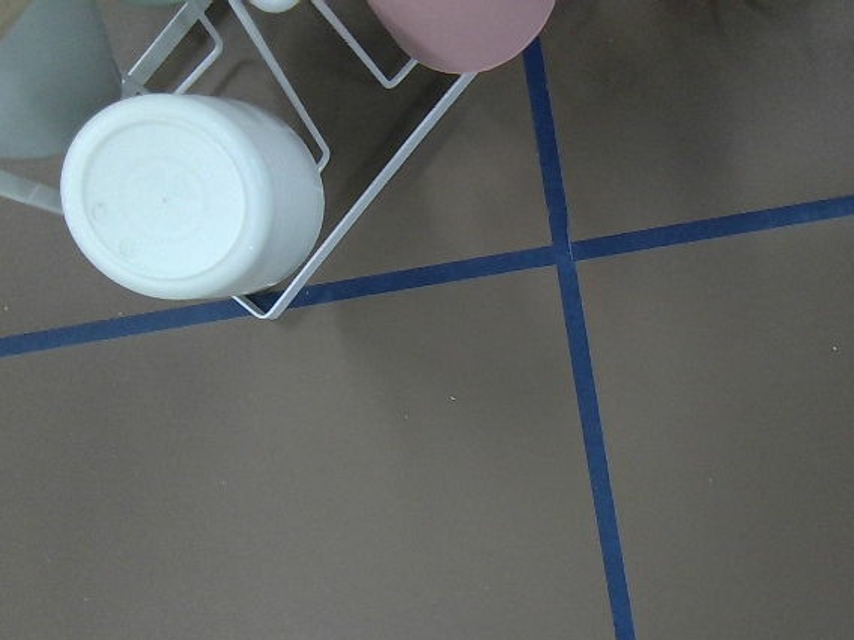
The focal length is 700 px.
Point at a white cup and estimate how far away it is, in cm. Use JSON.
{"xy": [191, 194], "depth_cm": 19.4}
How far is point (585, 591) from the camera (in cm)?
35.8
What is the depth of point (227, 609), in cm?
36.5
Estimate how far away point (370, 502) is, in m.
0.360
